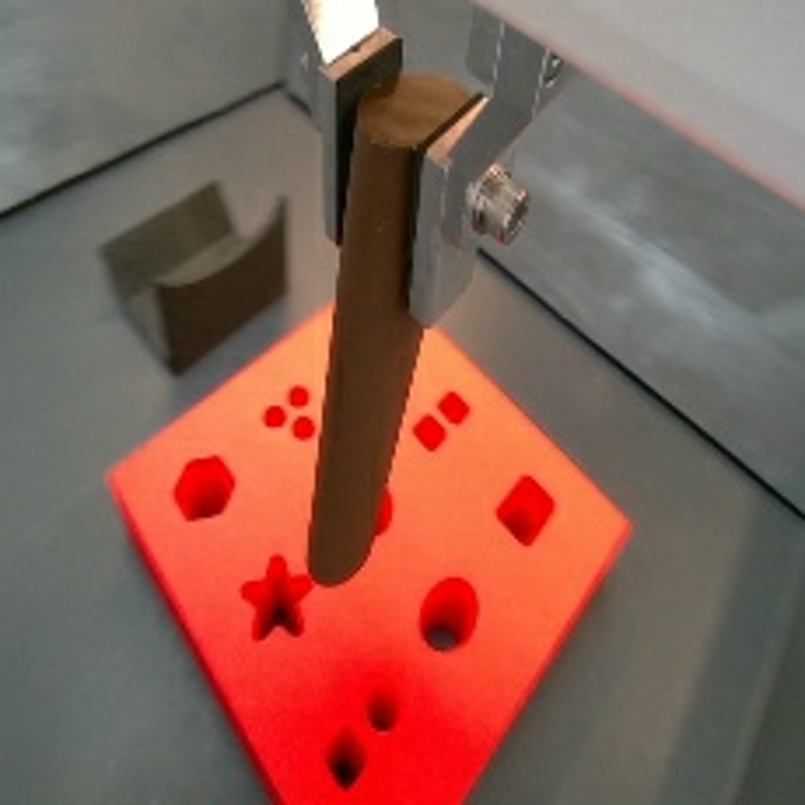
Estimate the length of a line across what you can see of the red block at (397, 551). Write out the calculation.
Actual size ≈ 23.3 cm
Edges: (214, 691), (545, 439)
Size in the image = √((545 - 214)² + (691 - 439)²) = 416 px
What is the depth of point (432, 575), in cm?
30.9
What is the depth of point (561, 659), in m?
0.339
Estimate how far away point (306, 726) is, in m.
0.264
